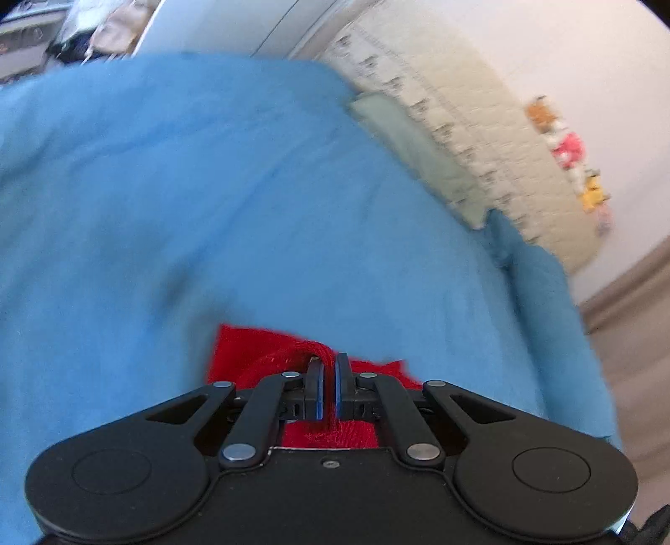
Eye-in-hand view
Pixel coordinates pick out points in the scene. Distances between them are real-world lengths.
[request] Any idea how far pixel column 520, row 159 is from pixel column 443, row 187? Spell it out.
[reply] Sixty-two centimetres.
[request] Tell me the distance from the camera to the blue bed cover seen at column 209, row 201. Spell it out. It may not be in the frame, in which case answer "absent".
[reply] Twenty-nine centimetres.
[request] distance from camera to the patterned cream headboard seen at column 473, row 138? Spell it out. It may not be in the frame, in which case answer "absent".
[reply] One hundred twenty centimetres.
